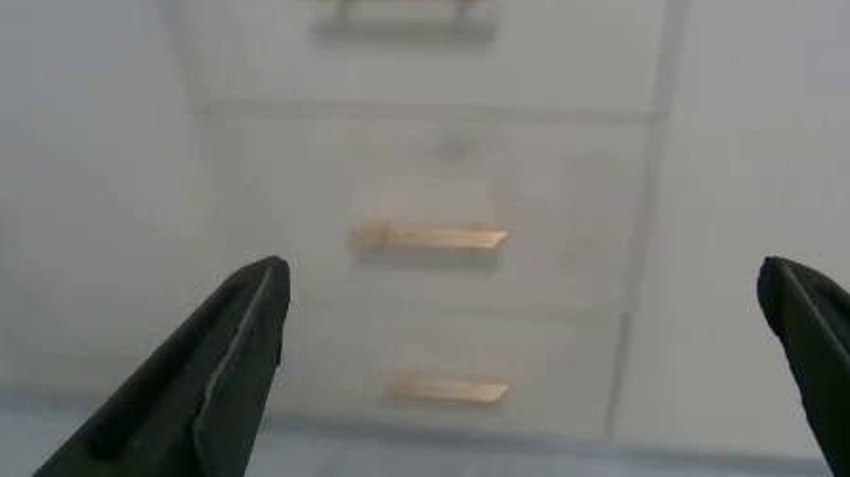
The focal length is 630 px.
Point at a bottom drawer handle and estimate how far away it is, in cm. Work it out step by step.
Location: (411, 386)
Edge pixels: (388, 383), (502, 393)
Apparent size = sqrt((502 - 388)^2 + (393 - 383)^2) = 114 px
Physical size ≈ 14.9 cm
Depth = focal length * physical size / apparent size = 630 * 14.9 / 114 = 82.3 cm
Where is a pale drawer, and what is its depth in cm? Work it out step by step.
Location: (547, 44)
Edge pixels: (178, 29), (659, 29)
Apparent size = 659 - 178 = 481 px
Physical size ≈ 38.9 cm
Depth = focal length * physical size / apparent size = 630 * 38.9 / 481 = 51.0 cm
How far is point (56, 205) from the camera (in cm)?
66.8
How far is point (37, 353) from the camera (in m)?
0.875
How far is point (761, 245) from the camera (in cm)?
59.9
